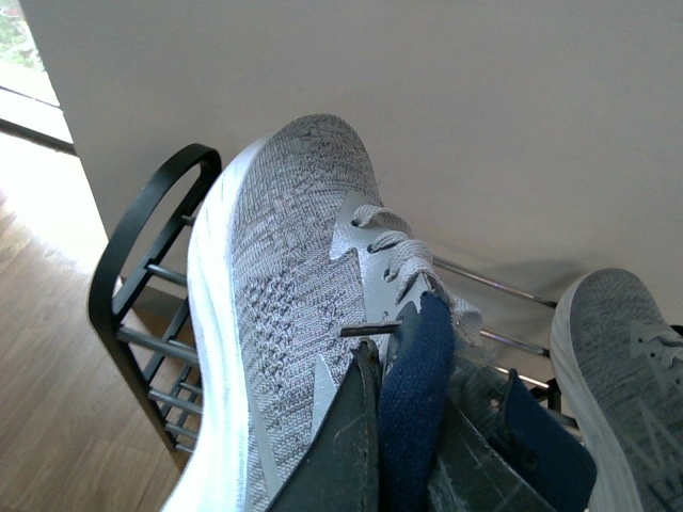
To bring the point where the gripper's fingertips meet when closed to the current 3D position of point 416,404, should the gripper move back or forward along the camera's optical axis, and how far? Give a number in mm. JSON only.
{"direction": "back", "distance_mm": 30}

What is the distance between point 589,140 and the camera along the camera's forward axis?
325 millimetres

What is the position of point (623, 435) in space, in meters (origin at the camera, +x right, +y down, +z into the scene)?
(0.196, 0.121, 0.292)

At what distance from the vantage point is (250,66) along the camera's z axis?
34.0 centimetres

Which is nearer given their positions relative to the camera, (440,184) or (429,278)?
(429,278)

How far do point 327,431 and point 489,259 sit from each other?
419 mm

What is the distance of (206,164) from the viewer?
36.1 centimetres

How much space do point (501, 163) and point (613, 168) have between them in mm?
86

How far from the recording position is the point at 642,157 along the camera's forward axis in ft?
1.07

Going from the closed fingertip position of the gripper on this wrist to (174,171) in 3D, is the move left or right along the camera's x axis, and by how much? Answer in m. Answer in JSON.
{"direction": "left", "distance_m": 0.129}

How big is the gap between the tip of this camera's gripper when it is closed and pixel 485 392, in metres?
0.03

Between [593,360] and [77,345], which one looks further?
[77,345]

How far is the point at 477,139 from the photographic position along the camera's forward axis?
345 mm

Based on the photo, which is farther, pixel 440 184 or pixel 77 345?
pixel 77 345

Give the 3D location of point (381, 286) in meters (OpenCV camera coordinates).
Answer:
(0.011, 0.007, 0.115)

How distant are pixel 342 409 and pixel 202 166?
335mm

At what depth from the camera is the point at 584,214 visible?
0.38m

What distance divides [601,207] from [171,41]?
38.8 cm

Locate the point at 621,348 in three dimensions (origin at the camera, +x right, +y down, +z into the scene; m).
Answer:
(0.219, 0.067, 0.330)

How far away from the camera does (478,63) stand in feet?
0.98

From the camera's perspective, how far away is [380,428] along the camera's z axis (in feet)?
0.23

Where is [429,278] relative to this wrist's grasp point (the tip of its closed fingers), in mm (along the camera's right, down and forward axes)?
(12, -17, 1)

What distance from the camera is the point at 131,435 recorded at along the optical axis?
69.8 centimetres

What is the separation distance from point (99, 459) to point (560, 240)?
28.70 inches

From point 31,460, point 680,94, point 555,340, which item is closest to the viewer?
point 680,94

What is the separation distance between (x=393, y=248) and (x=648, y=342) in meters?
0.30

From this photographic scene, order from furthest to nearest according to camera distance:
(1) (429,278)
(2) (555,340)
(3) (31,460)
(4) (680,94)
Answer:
1. (3) (31,460)
2. (2) (555,340)
3. (4) (680,94)
4. (1) (429,278)
